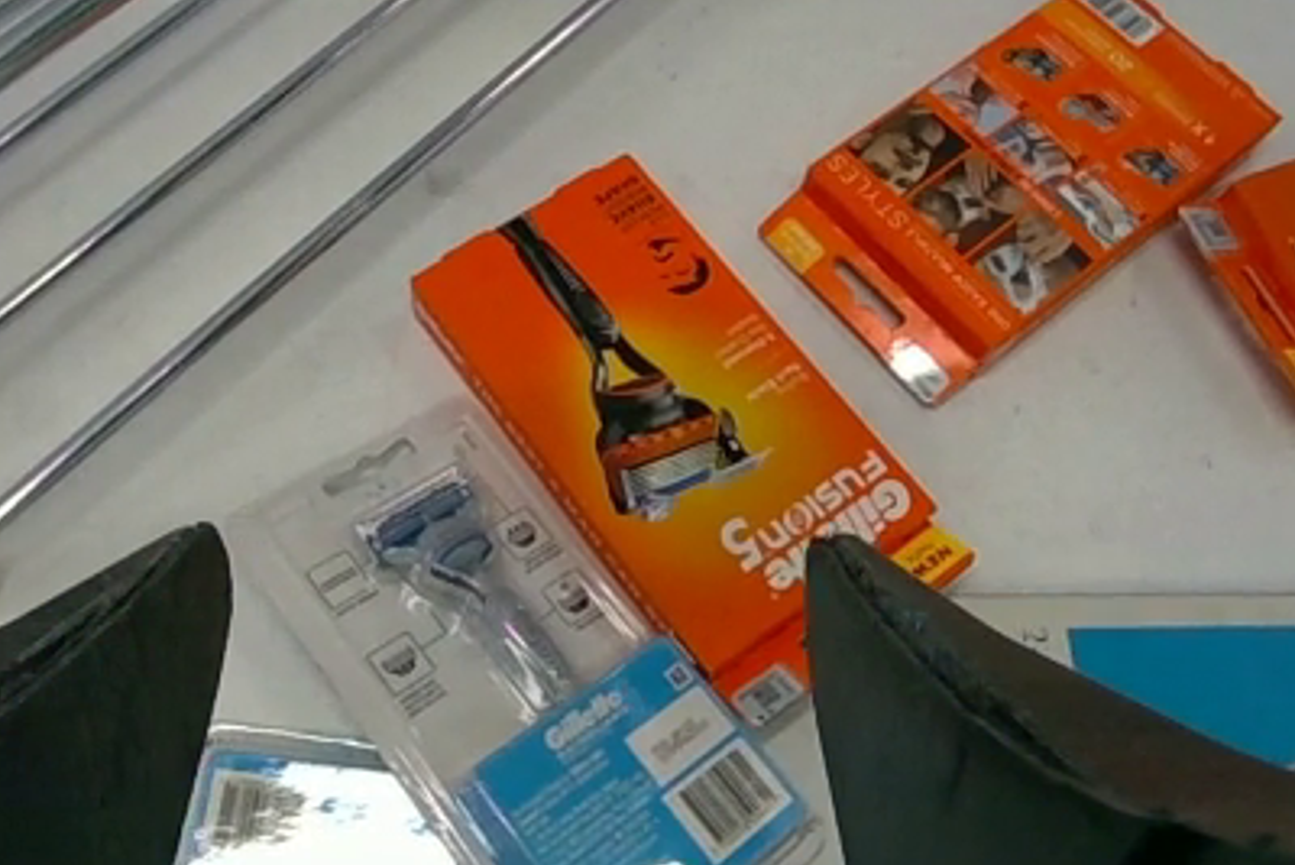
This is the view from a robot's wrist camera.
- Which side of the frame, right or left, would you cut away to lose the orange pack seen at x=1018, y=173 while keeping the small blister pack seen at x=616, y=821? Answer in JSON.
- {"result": "right"}
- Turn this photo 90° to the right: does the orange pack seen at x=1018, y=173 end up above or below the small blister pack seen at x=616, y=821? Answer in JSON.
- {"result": "below"}
